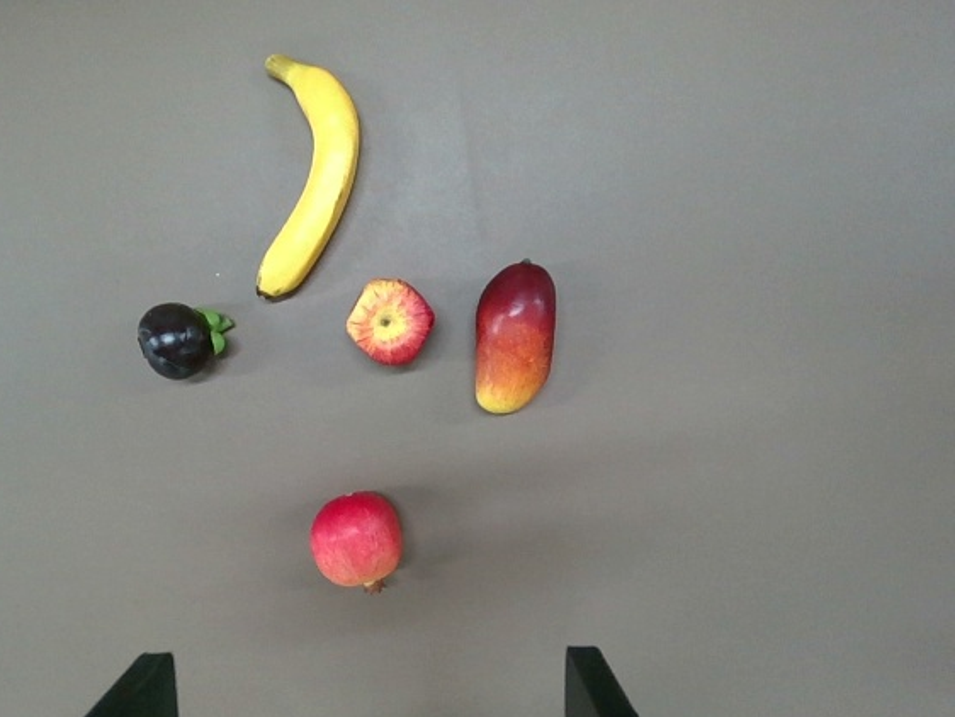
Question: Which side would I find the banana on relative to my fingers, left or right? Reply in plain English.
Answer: Left, that's it.

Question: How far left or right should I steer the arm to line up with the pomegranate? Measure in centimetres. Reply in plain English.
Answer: Roughly 3.9 cm to the left.

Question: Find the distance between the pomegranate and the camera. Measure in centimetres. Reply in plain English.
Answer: Estimated at 53.2 cm.

